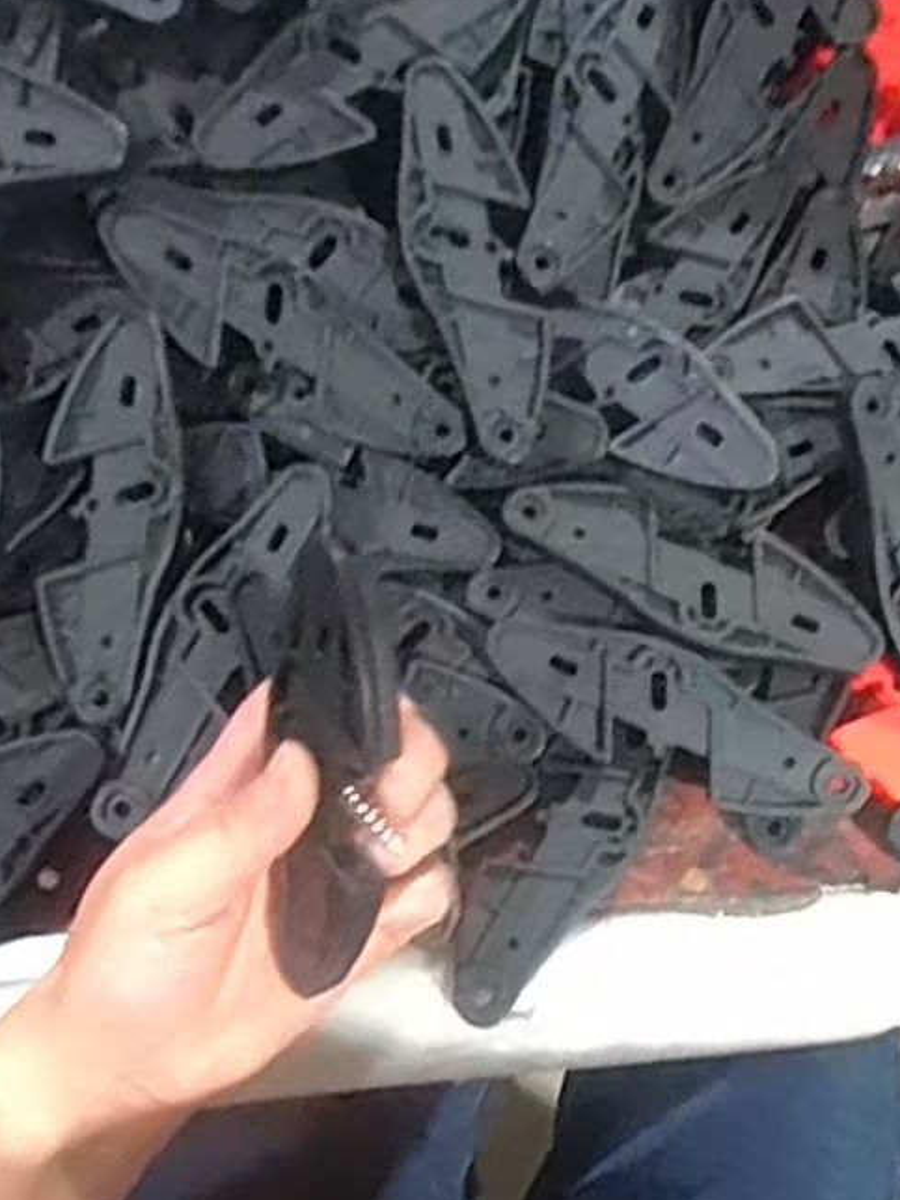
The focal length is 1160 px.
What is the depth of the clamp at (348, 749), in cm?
29.4
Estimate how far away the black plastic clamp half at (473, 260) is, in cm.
37.0
